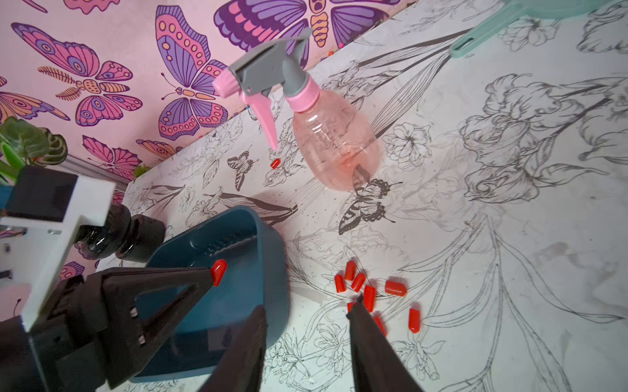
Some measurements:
how far to strafe and how far to raise or lower to aim at the pink spray bottle near (339, 146)
Use inches. No need to be exact. 1 in to the right / 1 in up.
What distance is the pink spray bottle near (339, 146) from the camera at? Use inches. No need to be exact. Around 9 in.
